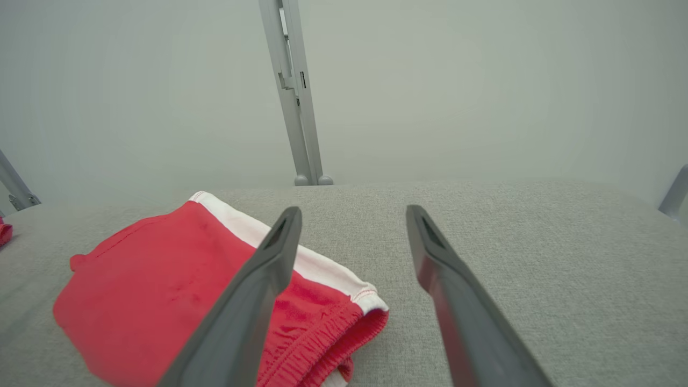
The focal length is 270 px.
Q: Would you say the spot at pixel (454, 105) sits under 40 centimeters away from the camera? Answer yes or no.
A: No
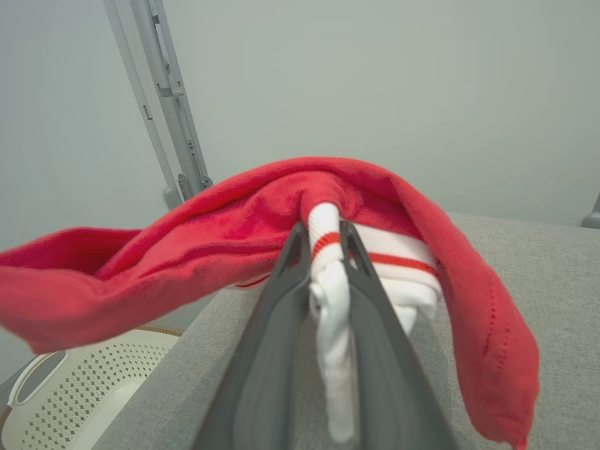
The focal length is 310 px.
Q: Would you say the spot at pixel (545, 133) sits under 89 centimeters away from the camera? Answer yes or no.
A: Yes
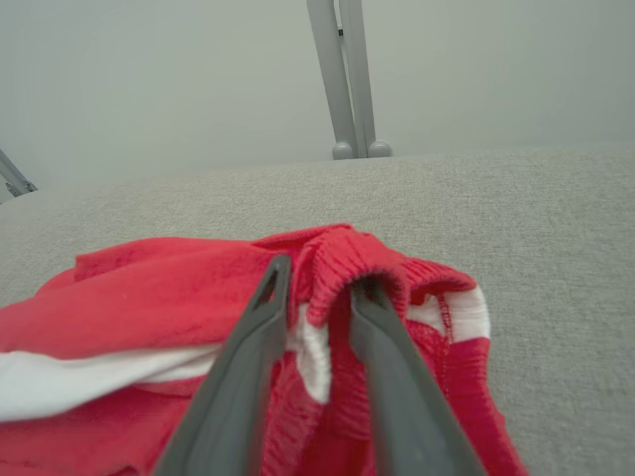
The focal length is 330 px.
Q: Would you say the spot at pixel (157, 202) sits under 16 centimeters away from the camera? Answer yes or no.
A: No
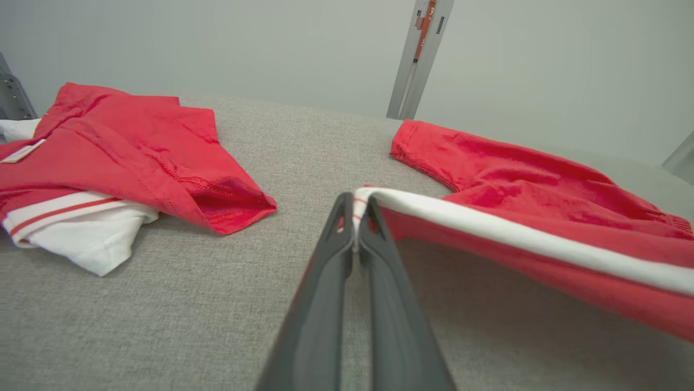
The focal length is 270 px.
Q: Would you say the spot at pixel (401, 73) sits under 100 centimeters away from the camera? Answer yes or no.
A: Yes
